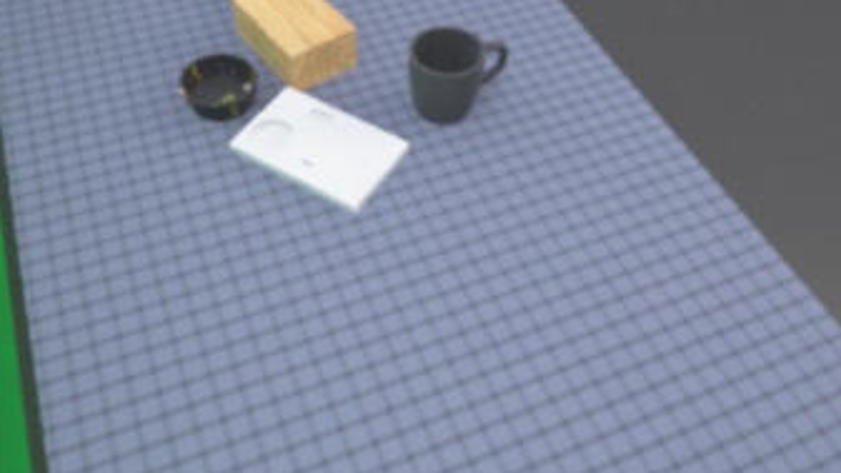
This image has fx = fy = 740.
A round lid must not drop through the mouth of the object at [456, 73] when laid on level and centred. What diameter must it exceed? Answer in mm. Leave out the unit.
66
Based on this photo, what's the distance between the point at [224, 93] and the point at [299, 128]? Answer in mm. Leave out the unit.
97
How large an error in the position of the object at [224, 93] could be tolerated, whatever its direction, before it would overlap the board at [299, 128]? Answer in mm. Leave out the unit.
16
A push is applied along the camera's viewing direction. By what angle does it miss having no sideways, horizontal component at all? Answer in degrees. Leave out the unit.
36
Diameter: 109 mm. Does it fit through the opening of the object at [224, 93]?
No
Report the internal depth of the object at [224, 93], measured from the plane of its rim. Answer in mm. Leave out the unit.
23
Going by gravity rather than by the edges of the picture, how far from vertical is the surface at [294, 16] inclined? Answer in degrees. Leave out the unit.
90
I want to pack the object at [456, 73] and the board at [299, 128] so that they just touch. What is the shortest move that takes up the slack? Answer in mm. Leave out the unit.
41
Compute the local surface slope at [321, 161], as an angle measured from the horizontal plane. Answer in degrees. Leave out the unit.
1
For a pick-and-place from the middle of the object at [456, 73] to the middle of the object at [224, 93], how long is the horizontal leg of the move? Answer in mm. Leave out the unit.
225
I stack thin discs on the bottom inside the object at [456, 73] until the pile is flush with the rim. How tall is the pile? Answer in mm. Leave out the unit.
66
